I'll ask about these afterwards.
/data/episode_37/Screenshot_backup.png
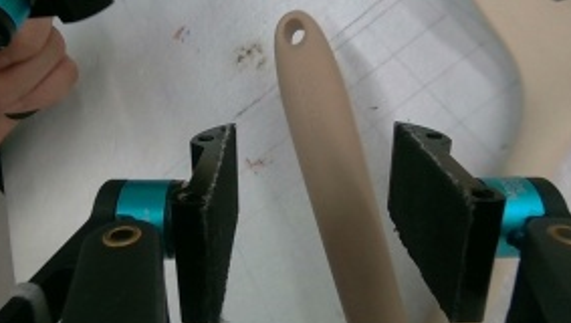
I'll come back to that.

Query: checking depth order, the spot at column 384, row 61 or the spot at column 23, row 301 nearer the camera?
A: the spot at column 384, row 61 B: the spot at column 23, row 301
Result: B
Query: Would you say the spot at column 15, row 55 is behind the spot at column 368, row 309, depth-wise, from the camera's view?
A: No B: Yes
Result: B
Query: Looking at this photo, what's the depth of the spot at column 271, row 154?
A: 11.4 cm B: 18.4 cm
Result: B
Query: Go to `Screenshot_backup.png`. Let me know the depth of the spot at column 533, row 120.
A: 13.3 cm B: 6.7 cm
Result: A
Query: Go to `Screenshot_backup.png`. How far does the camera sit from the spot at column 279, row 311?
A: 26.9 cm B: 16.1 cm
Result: B
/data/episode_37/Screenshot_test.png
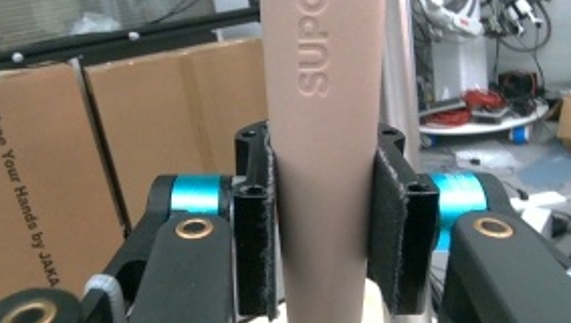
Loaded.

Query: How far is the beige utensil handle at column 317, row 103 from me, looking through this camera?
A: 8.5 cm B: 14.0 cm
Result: A
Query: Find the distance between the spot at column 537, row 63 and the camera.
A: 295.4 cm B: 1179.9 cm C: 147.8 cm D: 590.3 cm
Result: A
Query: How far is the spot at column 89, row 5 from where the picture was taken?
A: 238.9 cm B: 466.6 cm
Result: A
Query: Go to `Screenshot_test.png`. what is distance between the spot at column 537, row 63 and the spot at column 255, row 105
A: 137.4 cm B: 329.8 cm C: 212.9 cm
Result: C
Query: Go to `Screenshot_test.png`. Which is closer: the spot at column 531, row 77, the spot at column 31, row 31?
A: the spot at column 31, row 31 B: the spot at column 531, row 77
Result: A
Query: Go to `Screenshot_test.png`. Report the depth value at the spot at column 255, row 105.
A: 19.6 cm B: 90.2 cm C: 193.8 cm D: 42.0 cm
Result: C
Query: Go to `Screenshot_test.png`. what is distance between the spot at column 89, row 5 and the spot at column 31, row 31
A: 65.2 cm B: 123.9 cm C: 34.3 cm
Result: C
